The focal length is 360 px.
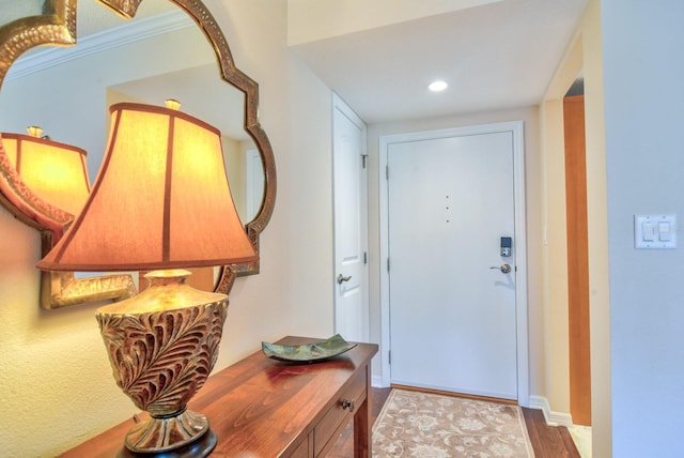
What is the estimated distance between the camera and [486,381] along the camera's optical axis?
2592 mm

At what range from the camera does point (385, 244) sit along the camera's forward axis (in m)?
2.85

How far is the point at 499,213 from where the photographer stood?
2.56 m

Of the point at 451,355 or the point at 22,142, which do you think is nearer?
the point at 22,142

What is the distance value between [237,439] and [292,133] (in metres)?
1.34

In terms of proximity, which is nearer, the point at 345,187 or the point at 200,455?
the point at 200,455

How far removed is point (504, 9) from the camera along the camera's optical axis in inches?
55.7

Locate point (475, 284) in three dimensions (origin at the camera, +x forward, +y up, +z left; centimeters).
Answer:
(262, -40, -98)

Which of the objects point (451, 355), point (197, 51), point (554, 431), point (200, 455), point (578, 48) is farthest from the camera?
point (451, 355)

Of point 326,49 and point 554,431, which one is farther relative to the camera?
point 554,431

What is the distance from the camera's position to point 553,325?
2.26 meters

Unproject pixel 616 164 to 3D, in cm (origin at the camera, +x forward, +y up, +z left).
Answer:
(123, 22, -95)

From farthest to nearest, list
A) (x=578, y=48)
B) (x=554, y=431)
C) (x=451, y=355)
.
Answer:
1. (x=451, y=355)
2. (x=554, y=431)
3. (x=578, y=48)

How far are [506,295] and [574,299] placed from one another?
0.43 m

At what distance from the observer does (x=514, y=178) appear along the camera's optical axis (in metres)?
2.53

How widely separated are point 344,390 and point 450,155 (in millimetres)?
2079

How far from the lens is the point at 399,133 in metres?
2.83

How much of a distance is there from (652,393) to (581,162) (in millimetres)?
1464

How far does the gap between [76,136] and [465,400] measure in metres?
2.72

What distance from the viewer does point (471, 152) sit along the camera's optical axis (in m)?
2.63

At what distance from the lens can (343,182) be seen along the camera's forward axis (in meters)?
2.46

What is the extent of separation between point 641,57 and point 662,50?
0.19ft

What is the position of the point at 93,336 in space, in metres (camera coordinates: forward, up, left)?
(0.83, -0.25, 0.58)
